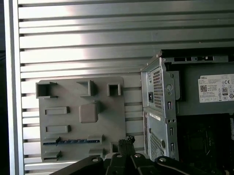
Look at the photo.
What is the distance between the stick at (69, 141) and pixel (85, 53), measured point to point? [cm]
23.0
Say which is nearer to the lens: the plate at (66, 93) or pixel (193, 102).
pixel (193, 102)
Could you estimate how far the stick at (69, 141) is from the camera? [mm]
360
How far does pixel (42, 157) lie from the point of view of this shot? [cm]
36.2
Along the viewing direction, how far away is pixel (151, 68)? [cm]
30.8
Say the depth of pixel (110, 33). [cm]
38.7
